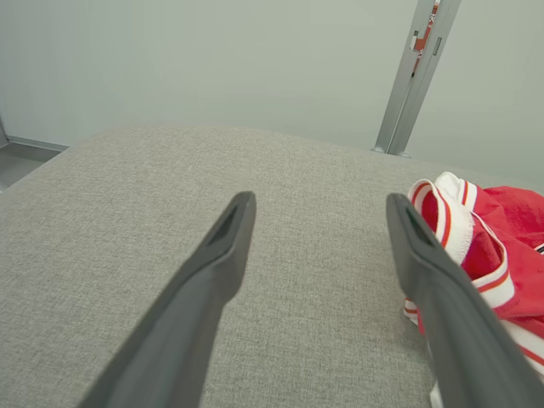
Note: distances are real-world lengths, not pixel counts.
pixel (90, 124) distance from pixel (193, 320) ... 943mm
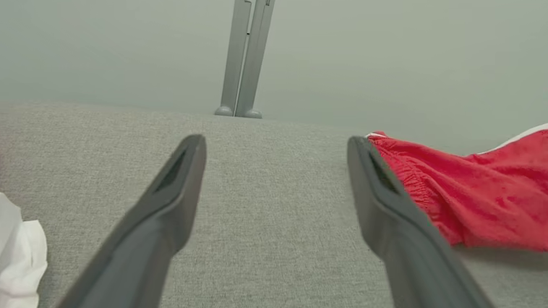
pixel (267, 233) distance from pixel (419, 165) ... 160mm
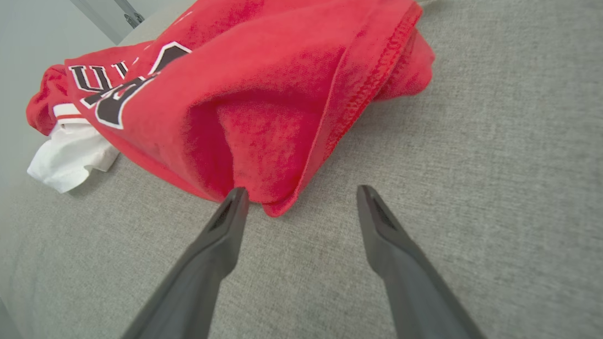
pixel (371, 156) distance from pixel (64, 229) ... 266mm
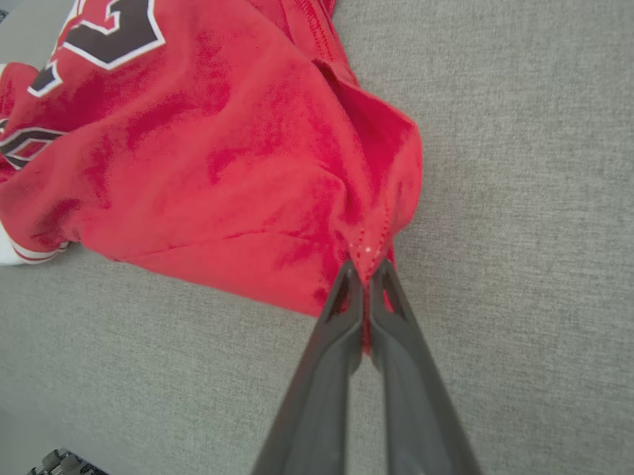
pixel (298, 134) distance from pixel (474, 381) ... 123mm
